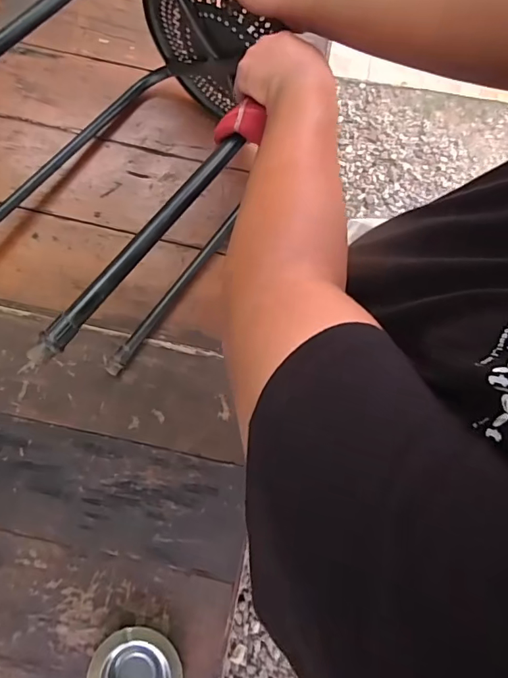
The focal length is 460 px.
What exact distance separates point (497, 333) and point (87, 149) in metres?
0.696

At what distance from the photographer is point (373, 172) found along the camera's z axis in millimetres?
1469

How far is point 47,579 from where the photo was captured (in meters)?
0.681

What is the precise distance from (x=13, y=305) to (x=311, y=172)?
555 millimetres

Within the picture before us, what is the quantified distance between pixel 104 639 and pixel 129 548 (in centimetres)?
11.1

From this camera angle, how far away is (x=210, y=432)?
706 millimetres

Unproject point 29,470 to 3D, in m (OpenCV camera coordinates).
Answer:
(-0.330, 0.176, 0.679)

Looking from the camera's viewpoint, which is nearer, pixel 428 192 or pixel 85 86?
pixel 85 86

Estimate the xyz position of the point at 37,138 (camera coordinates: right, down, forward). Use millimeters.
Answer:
(-362, -339, 670)

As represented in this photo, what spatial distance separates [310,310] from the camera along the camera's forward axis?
245mm

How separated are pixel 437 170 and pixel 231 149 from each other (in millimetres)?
1309

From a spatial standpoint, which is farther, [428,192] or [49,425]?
[428,192]

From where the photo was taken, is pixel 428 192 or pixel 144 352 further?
pixel 428 192

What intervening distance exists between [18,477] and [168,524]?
8.84 inches

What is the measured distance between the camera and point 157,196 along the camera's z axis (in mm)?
698

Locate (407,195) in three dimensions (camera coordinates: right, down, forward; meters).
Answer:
(0.489, -0.494, 1.475)

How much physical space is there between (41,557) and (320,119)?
675 mm

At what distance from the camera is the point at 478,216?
0.295 m

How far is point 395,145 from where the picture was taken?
1.494m

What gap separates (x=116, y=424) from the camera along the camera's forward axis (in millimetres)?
691

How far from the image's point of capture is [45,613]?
68.0cm
